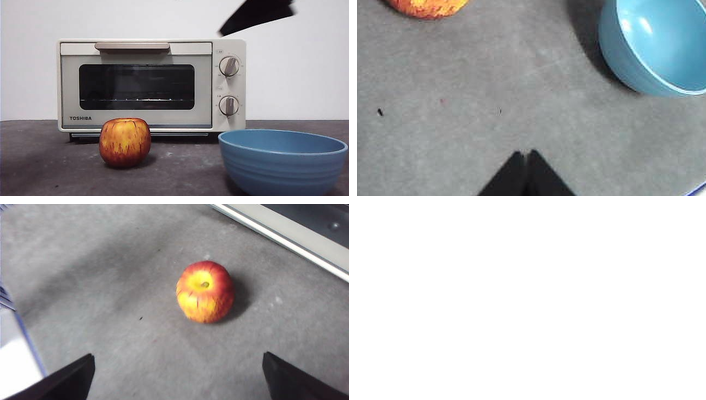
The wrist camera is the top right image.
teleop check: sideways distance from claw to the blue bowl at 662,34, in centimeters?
About 13.4 cm right.
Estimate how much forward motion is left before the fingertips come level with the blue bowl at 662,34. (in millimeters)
Around 344 mm to go.
